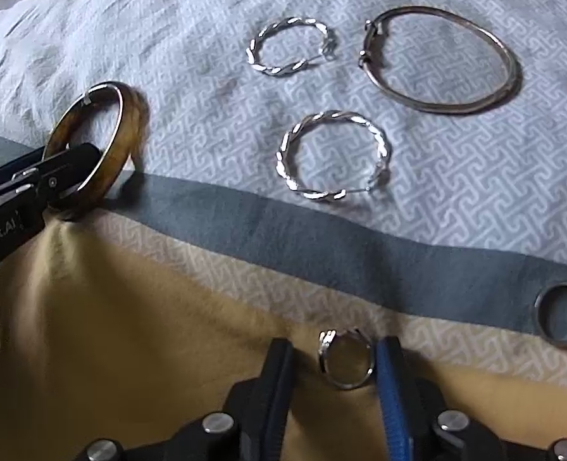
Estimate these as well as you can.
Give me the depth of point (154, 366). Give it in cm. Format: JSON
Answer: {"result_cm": 12.2}
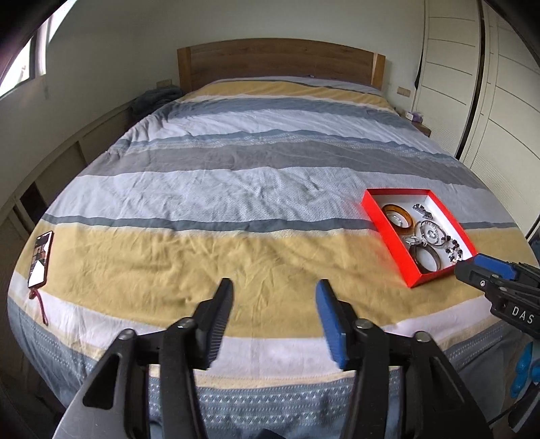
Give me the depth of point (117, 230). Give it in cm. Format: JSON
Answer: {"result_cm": 31.3}
